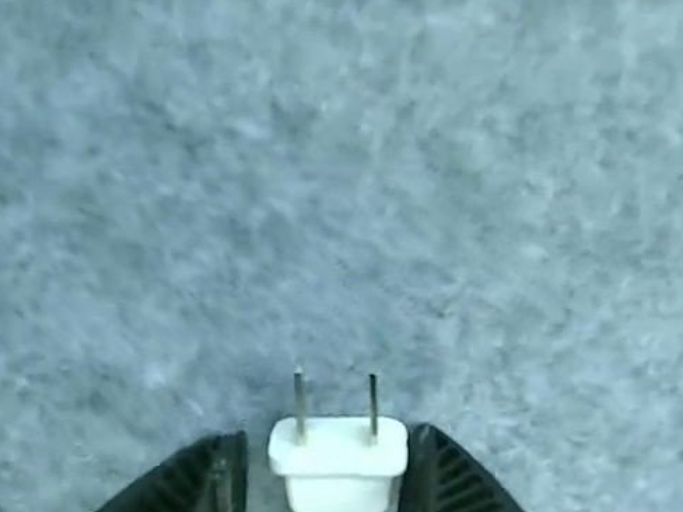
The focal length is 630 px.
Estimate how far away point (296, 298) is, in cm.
11.1
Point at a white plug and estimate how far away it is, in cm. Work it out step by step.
Position in the image: (338, 465)
Opposite edges: (271, 461), (389, 500)
Size in the image = √((389 − 271)² + (500 − 461)²) = 124 px
Actual size ≈ 2.2 cm
Depth = focal length × actual size / size in the image = 630 × 2.2 / 124 = 11.2 cm
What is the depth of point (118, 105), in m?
0.099
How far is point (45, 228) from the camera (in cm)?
10.4
